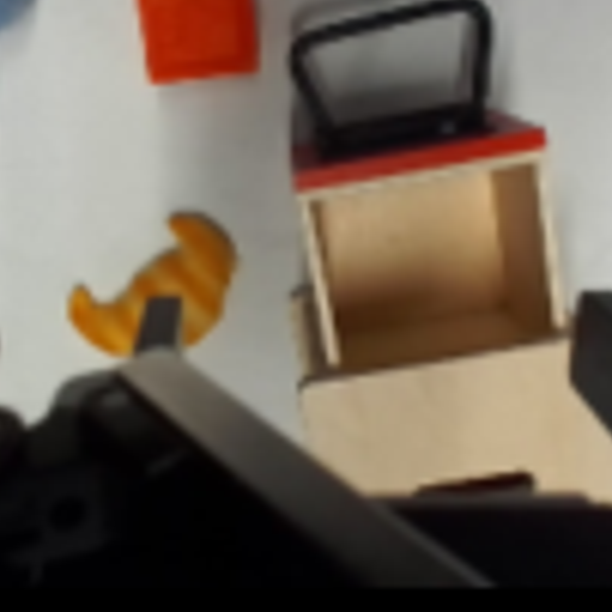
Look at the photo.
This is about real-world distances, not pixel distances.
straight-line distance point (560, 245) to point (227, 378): 0.227 m
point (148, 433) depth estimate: 0.101 m
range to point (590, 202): 0.455 m
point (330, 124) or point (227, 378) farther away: point (227, 378)
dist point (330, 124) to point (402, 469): 0.190 m
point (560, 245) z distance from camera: 0.466 m
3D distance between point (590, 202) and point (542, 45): 0.102 m
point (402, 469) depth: 0.416 m
